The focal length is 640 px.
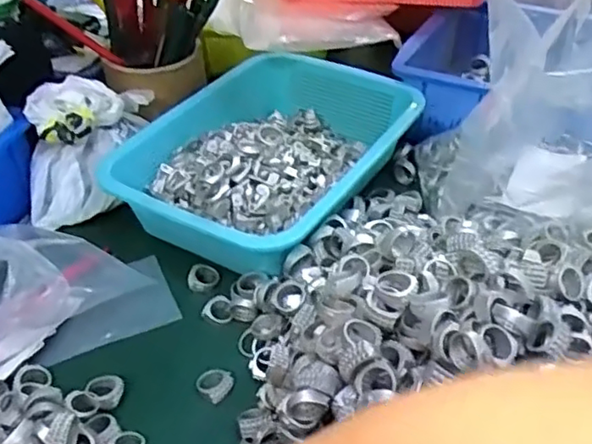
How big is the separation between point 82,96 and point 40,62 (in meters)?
0.046

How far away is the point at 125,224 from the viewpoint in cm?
57.5

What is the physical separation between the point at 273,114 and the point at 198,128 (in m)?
0.086

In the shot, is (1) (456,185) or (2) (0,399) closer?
(2) (0,399)

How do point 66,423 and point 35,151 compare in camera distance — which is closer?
point 66,423

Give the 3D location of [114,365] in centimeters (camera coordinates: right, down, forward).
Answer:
(-13.0, 10.3, 46.7)

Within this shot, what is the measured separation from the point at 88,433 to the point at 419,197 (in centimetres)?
33.4

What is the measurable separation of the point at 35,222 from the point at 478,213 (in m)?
0.375

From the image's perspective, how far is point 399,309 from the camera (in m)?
0.371

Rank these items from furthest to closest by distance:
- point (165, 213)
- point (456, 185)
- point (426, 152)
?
point (426, 152) → point (456, 185) → point (165, 213)

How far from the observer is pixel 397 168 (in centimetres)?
60.7

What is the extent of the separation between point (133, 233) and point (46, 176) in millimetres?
91

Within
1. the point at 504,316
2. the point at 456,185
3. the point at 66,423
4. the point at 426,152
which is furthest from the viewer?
the point at 426,152

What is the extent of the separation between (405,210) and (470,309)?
0.182m

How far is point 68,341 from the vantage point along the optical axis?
0.483 metres

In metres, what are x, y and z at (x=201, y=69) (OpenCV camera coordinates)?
(-0.094, -0.152, 0.645)

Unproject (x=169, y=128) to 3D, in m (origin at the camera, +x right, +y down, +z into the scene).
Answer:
(-0.112, -0.083, 0.575)

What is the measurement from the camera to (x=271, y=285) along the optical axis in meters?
0.462

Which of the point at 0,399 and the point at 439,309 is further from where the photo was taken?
the point at 0,399

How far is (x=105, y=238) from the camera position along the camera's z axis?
22.66 inches

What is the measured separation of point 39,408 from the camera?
416 millimetres

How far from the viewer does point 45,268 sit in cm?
44.3

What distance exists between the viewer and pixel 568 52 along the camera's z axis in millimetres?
468
